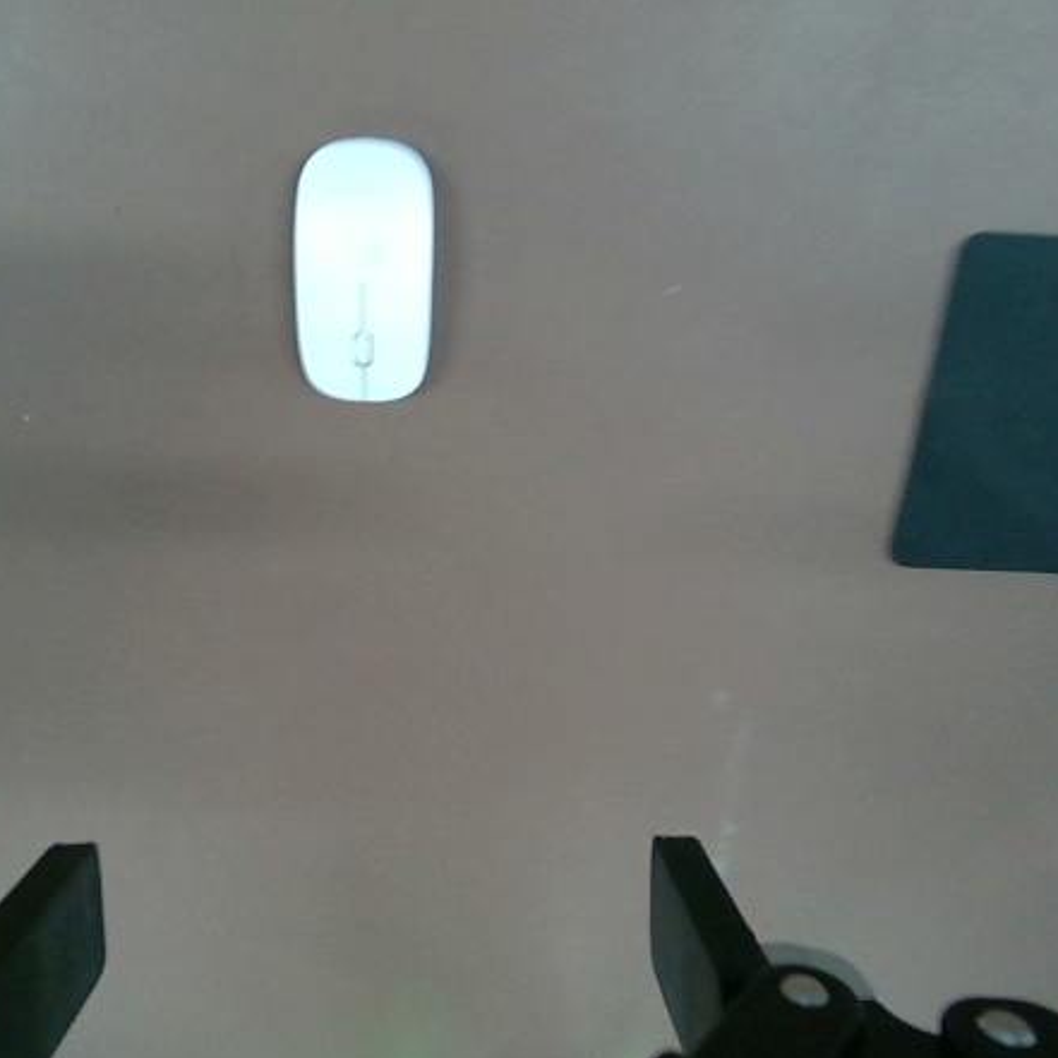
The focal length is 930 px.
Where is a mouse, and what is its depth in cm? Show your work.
Position in the image: (365, 236)
Edge pixels: (364, 137), (364, 401)
Span in the image = 401 - 137 = 264 px
Physical span ~ 11.1 cm
Depth = focal length * physical span / span in the image = 930 * 11.1 / 264 = 39.1 cm
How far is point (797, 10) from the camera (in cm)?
36.9
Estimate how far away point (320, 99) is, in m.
0.386
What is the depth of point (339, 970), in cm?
55.3
